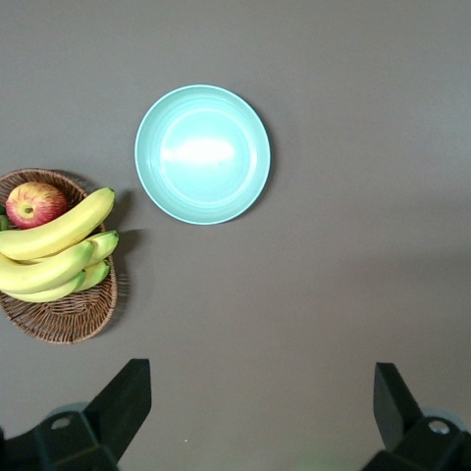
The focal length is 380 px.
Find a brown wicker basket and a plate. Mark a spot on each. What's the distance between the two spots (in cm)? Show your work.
Brown wicker basket: at (71, 319), depth ≈ 62.3 cm
Plate: at (201, 141), depth ≈ 56.3 cm
Difference across the image ≈ 35.9 cm
Depth difference = 62.3 - 56.3 = 6.0 cm
Straight-line distance = √(difference across the image² + depth difference²) = √(35.9² + 6.0²) = 36.4 cm
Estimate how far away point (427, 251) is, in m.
0.58
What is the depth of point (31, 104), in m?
0.57
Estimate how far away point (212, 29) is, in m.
0.54
